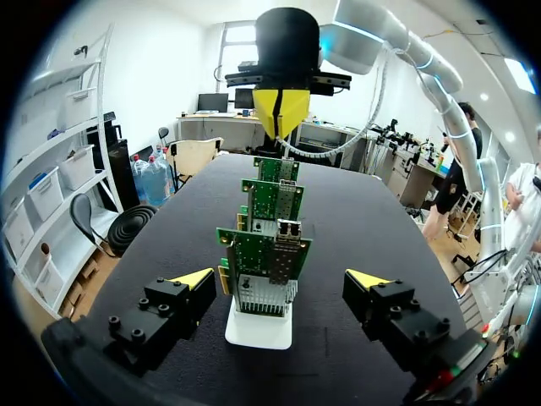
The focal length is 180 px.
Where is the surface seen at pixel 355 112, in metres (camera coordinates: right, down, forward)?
(1.275, -1.565, 2.470)

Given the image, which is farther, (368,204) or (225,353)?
(368,204)

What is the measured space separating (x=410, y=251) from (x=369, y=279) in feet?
1.18

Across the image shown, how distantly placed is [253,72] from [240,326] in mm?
298

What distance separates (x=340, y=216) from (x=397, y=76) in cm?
325.3

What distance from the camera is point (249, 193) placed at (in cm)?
18.1

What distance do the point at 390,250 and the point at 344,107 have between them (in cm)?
286.8

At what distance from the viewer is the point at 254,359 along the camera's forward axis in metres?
0.15

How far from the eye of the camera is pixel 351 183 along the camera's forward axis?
1.958ft

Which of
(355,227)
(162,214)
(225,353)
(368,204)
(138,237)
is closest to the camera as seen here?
(225,353)

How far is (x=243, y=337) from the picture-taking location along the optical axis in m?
0.17

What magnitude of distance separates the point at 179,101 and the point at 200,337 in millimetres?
3079

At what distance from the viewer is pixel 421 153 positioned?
2.16 meters

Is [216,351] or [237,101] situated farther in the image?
[237,101]

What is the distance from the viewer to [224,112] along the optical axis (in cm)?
268.2

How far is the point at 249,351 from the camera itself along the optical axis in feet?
0.51

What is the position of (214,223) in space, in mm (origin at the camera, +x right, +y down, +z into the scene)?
(-129, 34, 339)

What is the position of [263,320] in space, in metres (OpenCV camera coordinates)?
(-0.019, 0.142, 0.189)

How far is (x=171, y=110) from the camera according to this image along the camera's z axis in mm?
2035

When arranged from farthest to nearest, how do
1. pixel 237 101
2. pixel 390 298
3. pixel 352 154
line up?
1. pixel 352 154
2. pixel 237 101
3. pixel 390 298

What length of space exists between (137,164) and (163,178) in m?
0.38

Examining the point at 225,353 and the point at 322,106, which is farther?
the point at 322,106

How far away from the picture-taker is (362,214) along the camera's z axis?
0.44 meters
